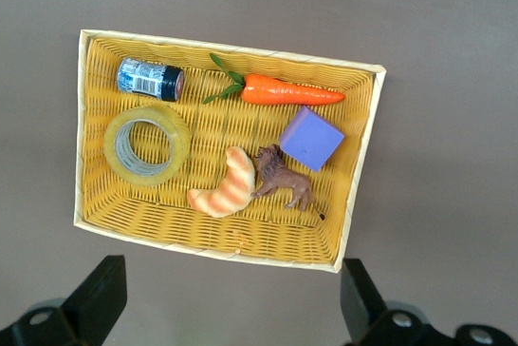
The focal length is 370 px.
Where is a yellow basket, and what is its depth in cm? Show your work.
Location: (266, 233)
Edges: (78, 133), (360, 169)
Size in the image = sqrt((360 - 78)^2 + (169 - 133)^2) = 284 px
Real size ≈ 38.2 cm
Distance = focal length * real size / size in the image = 370 * 38.2 / 284 = 49.8 cm
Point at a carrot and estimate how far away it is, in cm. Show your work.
Location: (260, 88)
Edges: (233, 82), (343, 98)
Size in the image = sqrt((343 - 233)^2 + (98 - 82)^2) = 111 px
Real size ≈ 15.4 cm
Distance = focal length * real size / size in the image = 370 * 15.4 / 111 = 51.3 cm
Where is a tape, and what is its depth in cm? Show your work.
Location: (124, 162)
Edges: (105, 150), (190, 142)
Size in the image = sqrt((190 - 105)^2 + (150 - 142)^2) = 85 px
Real size ≈ 11.6 cm
Distance = focal length * real size / size in the image = 370 * 11.6 / 85 = 50.5 cm
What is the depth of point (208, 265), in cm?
59.6
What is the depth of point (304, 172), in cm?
54.6
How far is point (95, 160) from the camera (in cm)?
52.9
